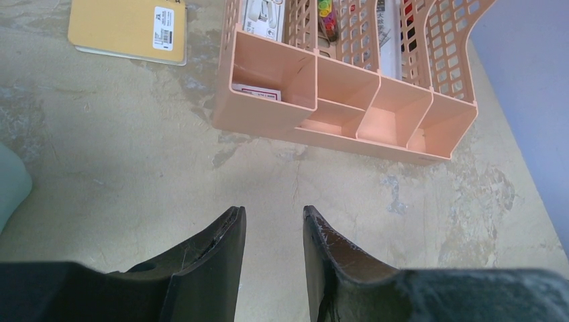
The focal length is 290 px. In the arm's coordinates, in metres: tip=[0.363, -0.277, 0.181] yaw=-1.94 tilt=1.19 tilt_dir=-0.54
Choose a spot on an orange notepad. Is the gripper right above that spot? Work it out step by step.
Orange notepad: pixel (127, 27)
Where the gripper would land: (216, 235)
Gap right in the picture ≈ -0.111 m
Gap up in the picture ≈ 0.205 m
Picture right, in the arm's axes = (cos(yaw), sin(yaw)) = (cos(-1.94), sin(-1.94)) = (-0.361, -0.933)
Picture up, in the arm's axes = (-sin(yaw), cos(yaw)) = (0.933, -0.361)
Move = gap right * picture right + gap up * picture up = -0.111 * (-0.361, -0.933) + 0.205 * (0.933, -0.361) = (0.231, 0.030) m
Target = tip + move = (0.363, -0.277) + (0.231, 0.030) = (0.594, -0.247) m
Length of the move = sqrt(0.231^2 + 0.030^2) = 0.233 m
Lined up (within 0.02 m)? 0.233 >= 0.02, so no
